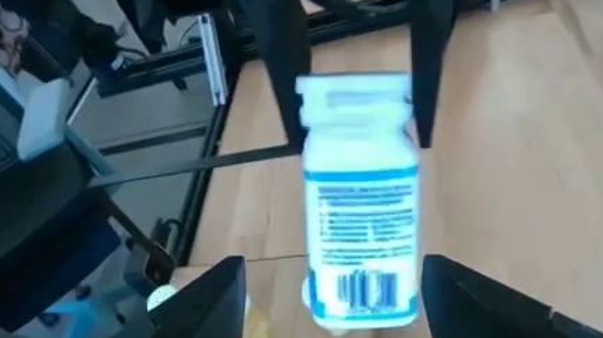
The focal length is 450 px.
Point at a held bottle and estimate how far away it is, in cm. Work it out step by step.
Position in the image: (361, 205)
Edge pixels: (357, 74), (364, 328)
Apparent size = √((364 - 357)² + (328 - 74)²) = 254 px
Physical size ≈ 8.1 cm
Depth = focal length · physical size / apparent size = 450 · 8.1 / 254 = 14.4 cm
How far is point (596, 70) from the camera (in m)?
0.502
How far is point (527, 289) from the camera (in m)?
0.371
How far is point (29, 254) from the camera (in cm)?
96.3
